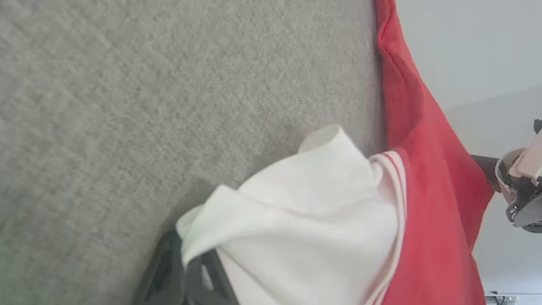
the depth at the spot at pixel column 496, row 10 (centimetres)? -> 53.7 centimetres
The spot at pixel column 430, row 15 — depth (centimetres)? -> 56.0 centimetres
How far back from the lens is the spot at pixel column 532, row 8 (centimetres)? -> 52.7 centimetres
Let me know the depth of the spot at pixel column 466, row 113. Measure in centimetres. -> 68.0 centimetres
